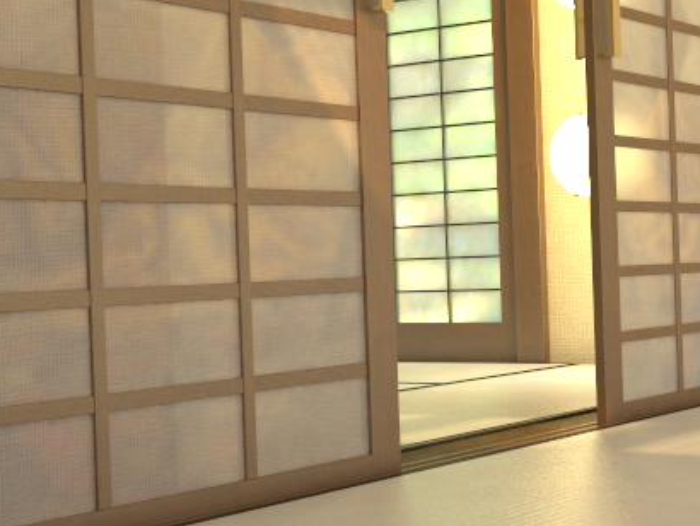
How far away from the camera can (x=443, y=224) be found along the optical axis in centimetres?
691

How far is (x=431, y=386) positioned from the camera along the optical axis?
547 cm

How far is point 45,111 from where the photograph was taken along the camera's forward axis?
2.56m

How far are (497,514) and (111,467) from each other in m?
0.67

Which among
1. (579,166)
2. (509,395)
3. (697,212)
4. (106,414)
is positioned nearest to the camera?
(106,414)

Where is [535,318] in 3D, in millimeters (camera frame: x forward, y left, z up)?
(6544, -806, -241)

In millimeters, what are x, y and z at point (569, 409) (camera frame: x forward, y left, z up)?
(4452, -651, -433)

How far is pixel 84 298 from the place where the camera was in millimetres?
2605

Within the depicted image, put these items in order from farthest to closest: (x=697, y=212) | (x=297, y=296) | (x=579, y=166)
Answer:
(x=579, y=166)
(x=697, y=212)
(x=297, y=296)

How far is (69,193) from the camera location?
259 cm

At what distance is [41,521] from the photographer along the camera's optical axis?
252cm

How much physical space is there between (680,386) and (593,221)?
0.67 metres

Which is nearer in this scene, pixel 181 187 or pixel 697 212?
pixel 181 187

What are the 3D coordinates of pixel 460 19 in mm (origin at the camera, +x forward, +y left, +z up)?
(6839, -499, 1099)

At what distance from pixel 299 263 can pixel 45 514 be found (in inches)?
30.6

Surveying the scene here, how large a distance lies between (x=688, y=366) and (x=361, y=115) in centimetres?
170

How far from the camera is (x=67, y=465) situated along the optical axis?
2.57 m

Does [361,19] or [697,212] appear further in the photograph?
[697,212]

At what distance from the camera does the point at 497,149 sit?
6695 millimetres

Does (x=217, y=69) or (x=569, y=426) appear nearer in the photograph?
(x=217, y=69)

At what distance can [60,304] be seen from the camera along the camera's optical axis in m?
2.56

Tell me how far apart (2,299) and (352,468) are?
0.96m

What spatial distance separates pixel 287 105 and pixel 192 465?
2.43 ft
